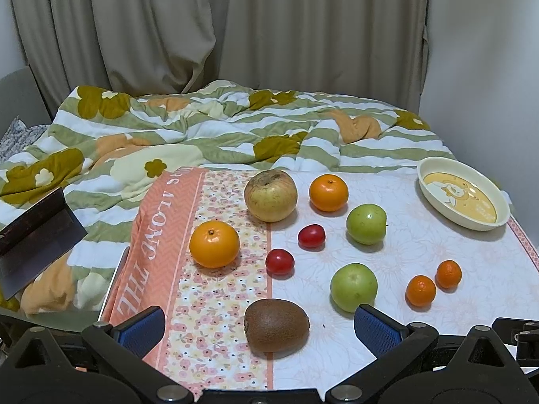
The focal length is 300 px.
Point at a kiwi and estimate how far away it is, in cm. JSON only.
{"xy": [276, 325], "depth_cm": 25.9}
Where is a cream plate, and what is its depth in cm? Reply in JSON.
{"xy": [460, 193], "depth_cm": 46.0}
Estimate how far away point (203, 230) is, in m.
0.332
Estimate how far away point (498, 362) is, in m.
0.065
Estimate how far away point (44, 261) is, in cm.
61.4
